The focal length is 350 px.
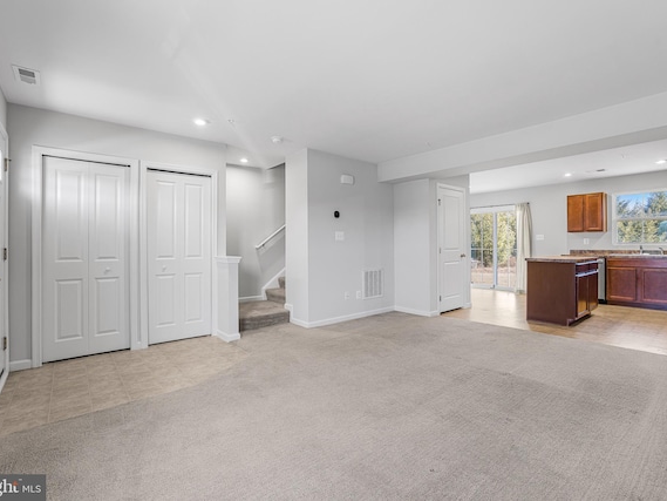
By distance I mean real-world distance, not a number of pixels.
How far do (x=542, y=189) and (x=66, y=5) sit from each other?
893 centimetres

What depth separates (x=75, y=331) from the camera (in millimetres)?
3737

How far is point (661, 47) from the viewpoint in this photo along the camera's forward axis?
2415 mm

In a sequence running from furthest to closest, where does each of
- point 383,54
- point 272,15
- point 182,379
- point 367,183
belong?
point 367,183 → point 182,379 → point 383,54 → point 272,15

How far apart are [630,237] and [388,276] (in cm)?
518

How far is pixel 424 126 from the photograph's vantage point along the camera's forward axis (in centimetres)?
401

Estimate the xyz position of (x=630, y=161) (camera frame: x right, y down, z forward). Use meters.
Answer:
(4.96, -1.49, 5.75)

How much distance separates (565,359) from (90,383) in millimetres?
4441

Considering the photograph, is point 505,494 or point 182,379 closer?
point 505,494

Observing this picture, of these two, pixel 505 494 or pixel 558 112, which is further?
pixel 558 112

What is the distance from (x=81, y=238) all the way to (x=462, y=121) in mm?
4302

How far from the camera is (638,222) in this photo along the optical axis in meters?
6.86

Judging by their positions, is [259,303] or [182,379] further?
[259,303]

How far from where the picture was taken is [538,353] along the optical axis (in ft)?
12.0

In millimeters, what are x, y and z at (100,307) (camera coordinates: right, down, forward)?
(-2546, 628, 3868)

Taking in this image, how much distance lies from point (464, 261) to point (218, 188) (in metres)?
4.43

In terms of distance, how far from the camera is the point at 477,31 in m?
2.27

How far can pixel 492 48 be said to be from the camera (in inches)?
96.7

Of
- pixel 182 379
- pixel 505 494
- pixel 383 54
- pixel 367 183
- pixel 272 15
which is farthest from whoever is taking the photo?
pixel 367 183

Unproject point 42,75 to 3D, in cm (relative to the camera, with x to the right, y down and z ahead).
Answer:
(-237, -142, 289)

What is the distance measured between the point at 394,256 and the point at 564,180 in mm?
4440

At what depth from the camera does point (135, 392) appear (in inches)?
112

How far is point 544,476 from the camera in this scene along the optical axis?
67.7 inches
